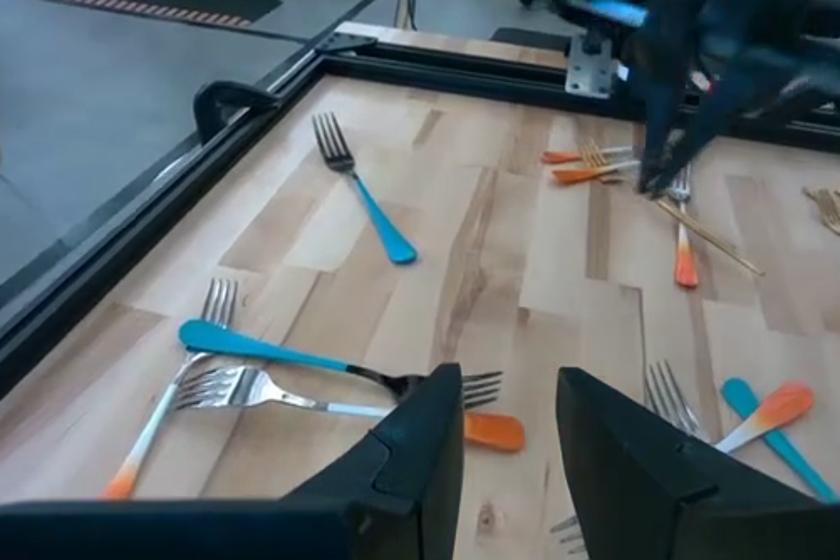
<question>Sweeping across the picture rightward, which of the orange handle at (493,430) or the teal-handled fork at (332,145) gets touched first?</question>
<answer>the teal-handled fork</answer>
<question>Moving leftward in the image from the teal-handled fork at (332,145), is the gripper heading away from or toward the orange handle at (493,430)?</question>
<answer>away from</answer>
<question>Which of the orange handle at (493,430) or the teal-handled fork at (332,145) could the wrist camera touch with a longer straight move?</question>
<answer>the teal-handled fork</answer>
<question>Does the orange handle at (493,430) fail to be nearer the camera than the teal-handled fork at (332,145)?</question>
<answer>no</answer>
